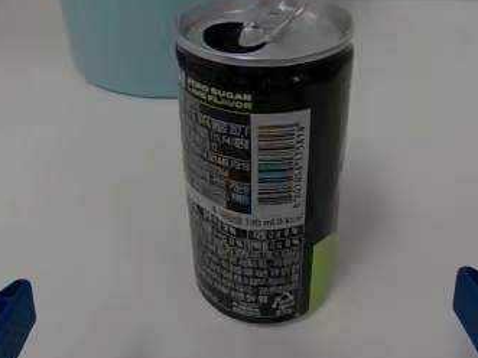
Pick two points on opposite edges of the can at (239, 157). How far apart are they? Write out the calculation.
True size ≈ 4.8 cm
Opposite edges: (184, 157), (341, 157)
Size in the image = 341 − 184 = 157 px
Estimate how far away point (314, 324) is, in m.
0.198
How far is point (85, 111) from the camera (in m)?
0.325
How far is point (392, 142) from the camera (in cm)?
29.4
